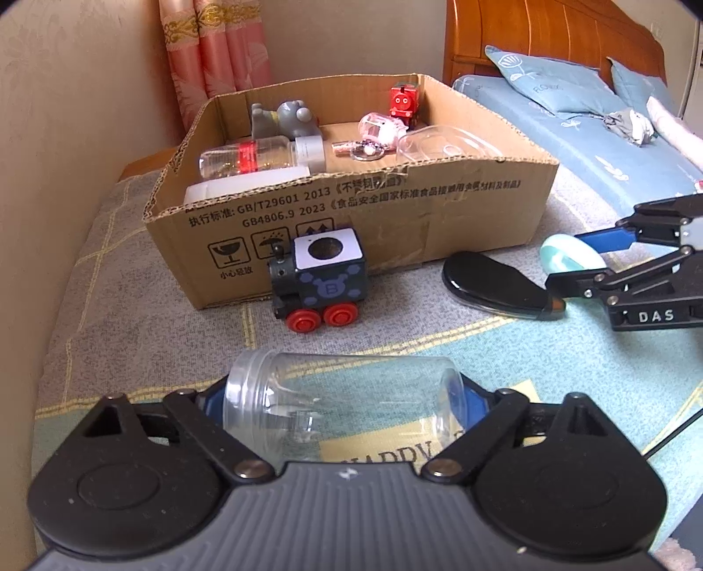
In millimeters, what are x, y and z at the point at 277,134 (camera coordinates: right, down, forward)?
(-74, -168, 309)

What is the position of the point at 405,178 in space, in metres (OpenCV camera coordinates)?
(0.030, -0.060, 0.160)

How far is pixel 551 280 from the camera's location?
0.192m

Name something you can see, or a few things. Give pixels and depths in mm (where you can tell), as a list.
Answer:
- grey toy [286, 118]: 295 mm
- red train [404, 100]: 307 mm
- black toy train [321, 280]: 162 mm
- clear plastic jar [343, 409]
- glossy black paddle [492, 280]: 195 mm
- case [563, 258]: 193 mm

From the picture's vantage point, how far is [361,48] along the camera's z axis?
1038mm

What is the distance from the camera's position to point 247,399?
0.115 meters

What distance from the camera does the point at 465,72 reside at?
100.9cm

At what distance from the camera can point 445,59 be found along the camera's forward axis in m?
1.033

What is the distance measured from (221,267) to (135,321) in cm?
8.6

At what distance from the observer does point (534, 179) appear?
17.6 centimetres

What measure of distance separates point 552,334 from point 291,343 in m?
0.164

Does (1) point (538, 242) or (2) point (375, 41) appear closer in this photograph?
(1) point (538, 242)

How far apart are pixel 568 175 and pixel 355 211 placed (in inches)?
12.40

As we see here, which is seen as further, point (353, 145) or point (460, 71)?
point (460, 71)

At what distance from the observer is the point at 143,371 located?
17.2cm

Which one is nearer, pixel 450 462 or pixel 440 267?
pixel 450 462

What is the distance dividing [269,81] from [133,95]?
609 millimetres

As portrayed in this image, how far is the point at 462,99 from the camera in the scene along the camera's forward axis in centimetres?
26.3
